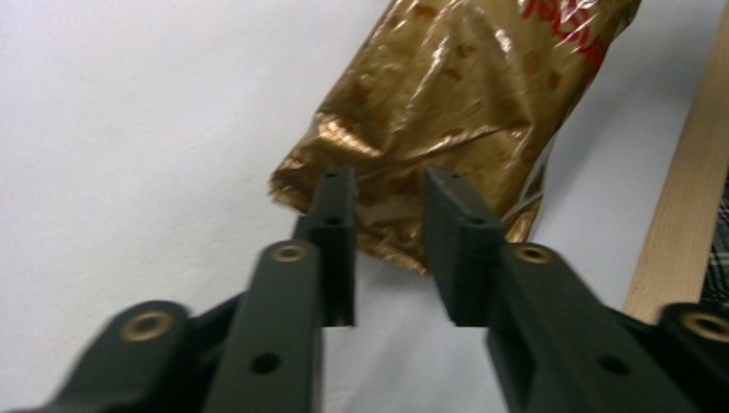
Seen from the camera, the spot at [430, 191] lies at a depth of 102 millimetres.
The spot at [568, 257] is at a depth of 147 millimetres.
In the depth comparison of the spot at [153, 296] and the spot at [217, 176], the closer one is the spot at [153, 296].
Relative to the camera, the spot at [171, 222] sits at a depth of 147 millimetres.
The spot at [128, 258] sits 137 millimetres from the camera.
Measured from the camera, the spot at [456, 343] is 126 millimetres away.
